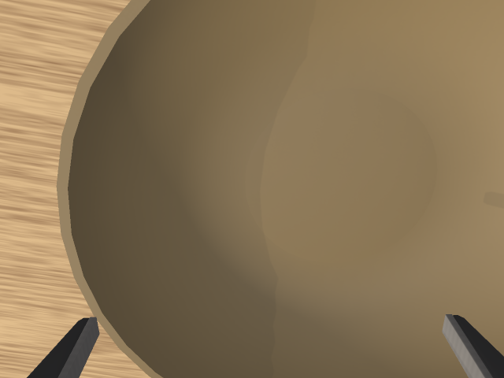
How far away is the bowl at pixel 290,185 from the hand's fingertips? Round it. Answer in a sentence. From the end effector fingertips to the bowl it is 8 cm.
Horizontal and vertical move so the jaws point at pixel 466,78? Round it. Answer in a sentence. Depth aside, aligning with pixel 466,78 needs a move of 6 cm to the right and 4 cm up.
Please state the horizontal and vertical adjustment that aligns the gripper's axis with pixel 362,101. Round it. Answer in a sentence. The end effector points straight at pixel 362,101 after shifting 3 cm to the right and 3 cm up.
